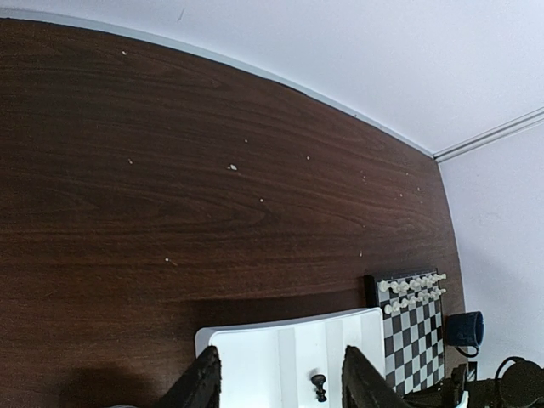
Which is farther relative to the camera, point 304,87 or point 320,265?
point 304,87

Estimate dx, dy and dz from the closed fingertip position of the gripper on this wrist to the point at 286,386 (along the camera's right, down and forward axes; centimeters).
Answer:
(0.7, 15.8, 21.2)

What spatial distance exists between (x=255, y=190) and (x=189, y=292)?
0.500ft

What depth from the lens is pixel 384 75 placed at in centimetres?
48.4

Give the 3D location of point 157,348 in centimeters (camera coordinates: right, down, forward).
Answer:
(-11.8, 13.2, 24.0)

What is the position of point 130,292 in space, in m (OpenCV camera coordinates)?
(-0.141, 0.076, 0.240)

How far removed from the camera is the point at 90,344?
0.202 meters

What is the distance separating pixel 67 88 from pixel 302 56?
0.354 meters

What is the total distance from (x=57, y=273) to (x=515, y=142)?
1077mm

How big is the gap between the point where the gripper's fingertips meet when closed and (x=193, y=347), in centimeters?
20.8

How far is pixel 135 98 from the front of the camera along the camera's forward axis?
29.1cm

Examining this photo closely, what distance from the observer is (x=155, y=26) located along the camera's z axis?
0.323m

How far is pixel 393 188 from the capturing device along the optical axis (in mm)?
583

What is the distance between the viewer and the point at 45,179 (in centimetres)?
21.2

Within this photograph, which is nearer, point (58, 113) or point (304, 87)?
point (58, 113)

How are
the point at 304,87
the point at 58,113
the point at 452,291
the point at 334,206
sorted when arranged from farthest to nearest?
the point at 452,291, the point at 304,87, the point at 334,206, the point at 58,113

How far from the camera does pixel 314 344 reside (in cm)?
34.8

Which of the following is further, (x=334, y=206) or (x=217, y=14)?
(x=334, y=206)

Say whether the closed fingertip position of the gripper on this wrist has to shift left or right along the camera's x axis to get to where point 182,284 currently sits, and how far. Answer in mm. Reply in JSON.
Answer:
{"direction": "left", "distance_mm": 100}

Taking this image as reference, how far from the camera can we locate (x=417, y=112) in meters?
0.617

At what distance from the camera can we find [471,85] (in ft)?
1.663

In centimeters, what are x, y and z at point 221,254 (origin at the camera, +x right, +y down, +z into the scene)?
(-6.4, 4.7, 31.0)

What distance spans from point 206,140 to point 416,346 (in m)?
0.512

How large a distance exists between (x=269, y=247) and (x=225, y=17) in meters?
0.323

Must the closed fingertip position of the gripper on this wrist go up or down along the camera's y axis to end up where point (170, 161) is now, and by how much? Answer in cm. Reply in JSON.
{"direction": "up", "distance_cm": 11.0}

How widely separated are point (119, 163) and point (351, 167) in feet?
1.259

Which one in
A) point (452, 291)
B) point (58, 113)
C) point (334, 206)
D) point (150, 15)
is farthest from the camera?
point (452, 291)
